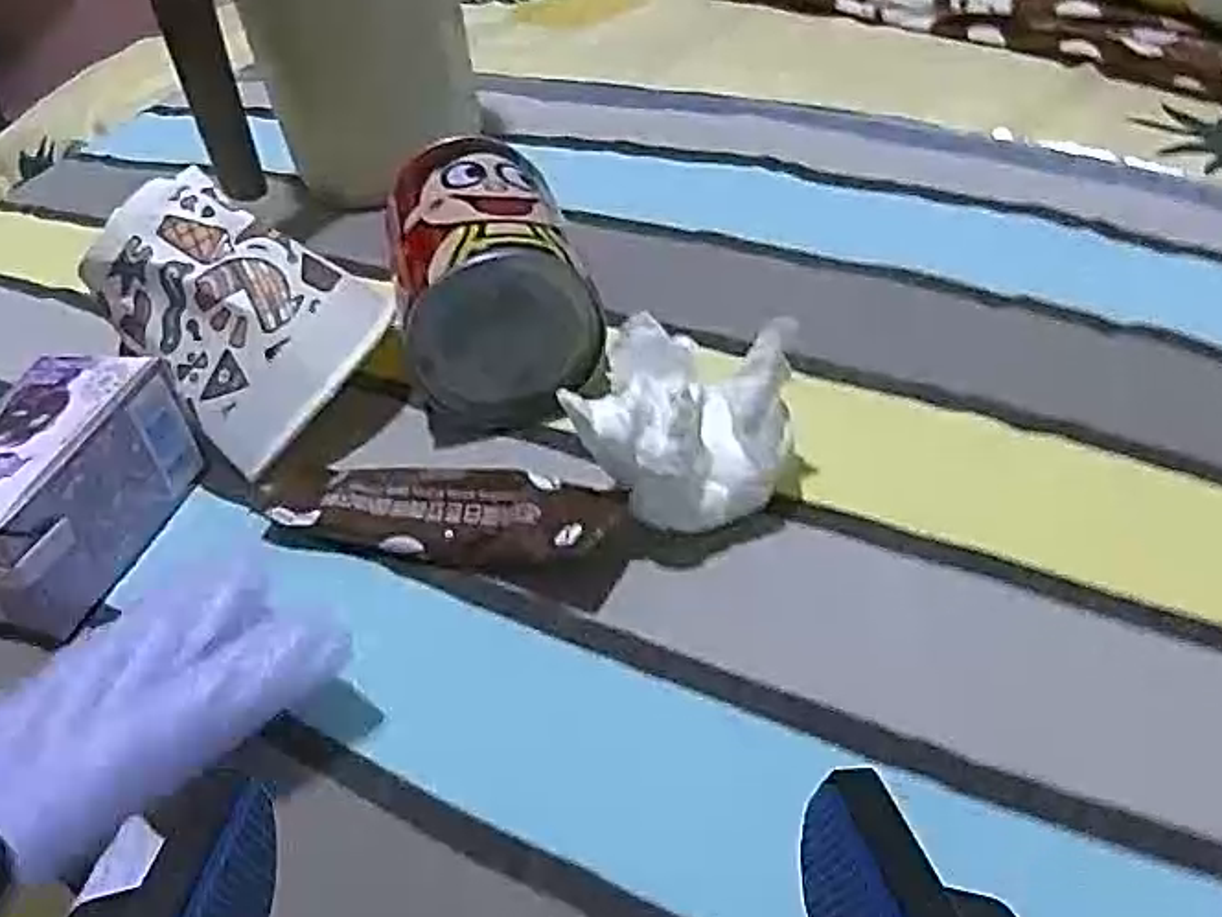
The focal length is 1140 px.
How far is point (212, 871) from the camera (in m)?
0.099
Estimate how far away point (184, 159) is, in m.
0.497
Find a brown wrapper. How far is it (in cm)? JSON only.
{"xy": [448, 510], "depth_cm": 26.1}
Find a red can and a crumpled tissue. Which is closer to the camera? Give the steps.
Red can: pixel (494, 271), depth ~ 26.6 cm
Crumpled tissue: pixel (687, 418), depth ~ 23.0 cm
Compare the depths: 23.0 < 26.6
Closer: crumpled tissue
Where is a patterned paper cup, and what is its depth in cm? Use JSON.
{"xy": [227, 308], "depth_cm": 28.6}
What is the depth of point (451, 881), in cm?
19.7
